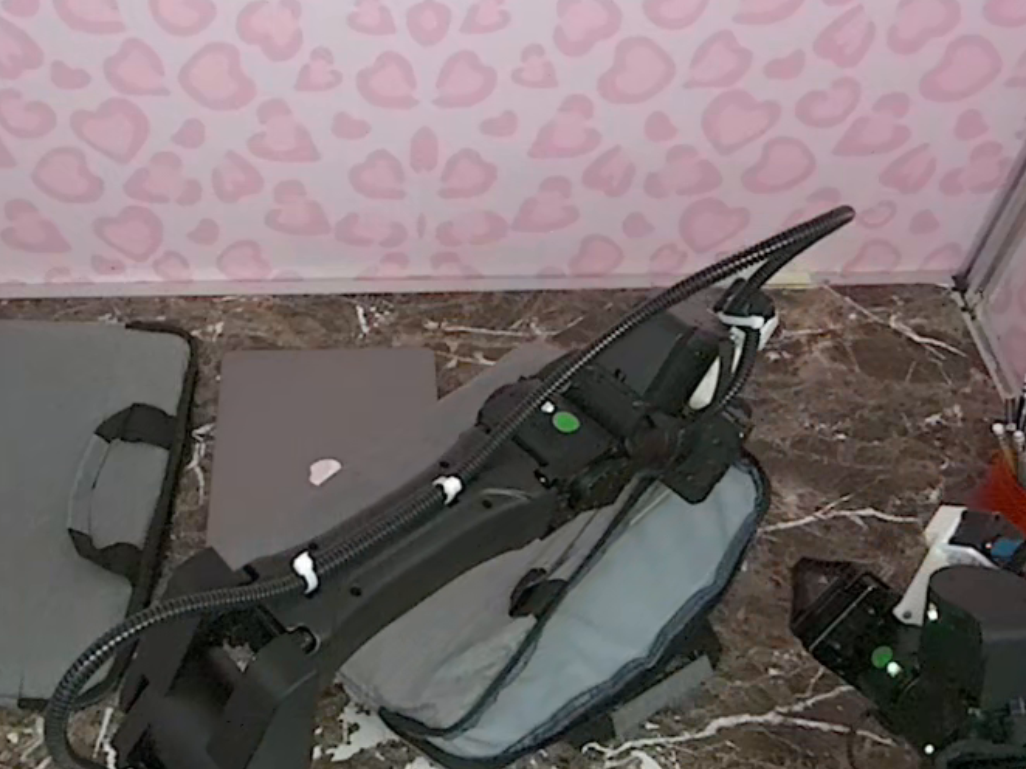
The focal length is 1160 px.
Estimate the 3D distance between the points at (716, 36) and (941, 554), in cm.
52.0
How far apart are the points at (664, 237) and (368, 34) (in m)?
0.40
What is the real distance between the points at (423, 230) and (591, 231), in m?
0.18
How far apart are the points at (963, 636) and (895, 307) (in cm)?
66.2
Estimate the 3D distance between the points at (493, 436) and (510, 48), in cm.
54.1
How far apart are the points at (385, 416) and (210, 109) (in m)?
0.34
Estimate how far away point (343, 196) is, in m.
1.19
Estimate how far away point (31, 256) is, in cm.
124.7
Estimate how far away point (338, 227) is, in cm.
122.5
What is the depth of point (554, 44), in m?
1.06
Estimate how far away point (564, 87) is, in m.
1.09
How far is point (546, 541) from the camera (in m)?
0.67
